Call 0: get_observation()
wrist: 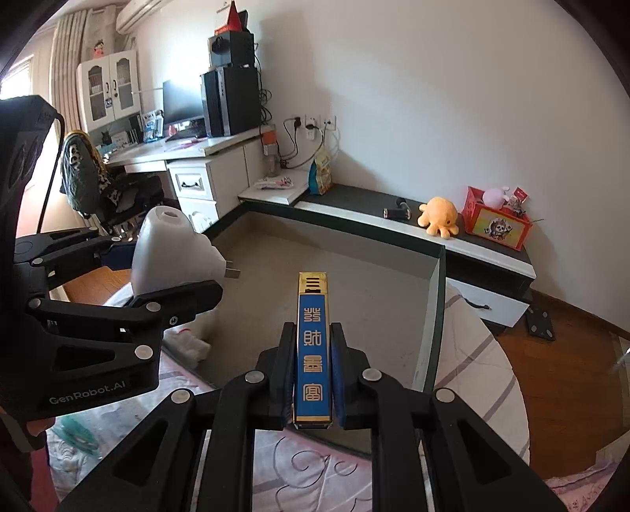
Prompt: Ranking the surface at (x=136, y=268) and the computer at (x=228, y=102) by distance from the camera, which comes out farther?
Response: I'd go with the computer at (x=228, y=102).

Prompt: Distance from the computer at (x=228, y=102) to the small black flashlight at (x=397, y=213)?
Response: It's about 0.950 metres.

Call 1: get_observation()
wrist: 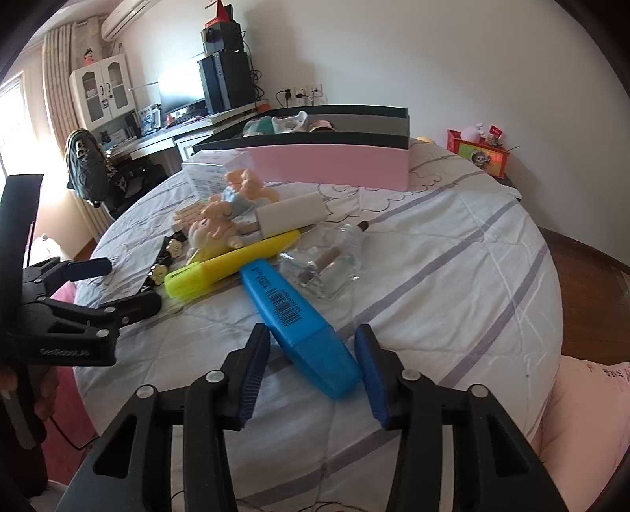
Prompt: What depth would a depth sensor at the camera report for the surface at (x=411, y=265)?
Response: I'd estimate 0.153 metres.

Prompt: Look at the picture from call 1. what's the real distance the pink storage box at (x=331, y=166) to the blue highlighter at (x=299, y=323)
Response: That's roughly 0.188 metres.

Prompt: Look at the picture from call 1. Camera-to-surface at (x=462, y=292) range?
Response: The depth is 0.131 metres.

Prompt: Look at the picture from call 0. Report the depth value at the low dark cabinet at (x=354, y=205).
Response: The low dark cabinet at (x=354, y=205) sits about 1.109 metres away.

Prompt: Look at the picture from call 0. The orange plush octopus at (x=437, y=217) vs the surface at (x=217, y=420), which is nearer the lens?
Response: The nearer one is the surface at (x=217, y=420).

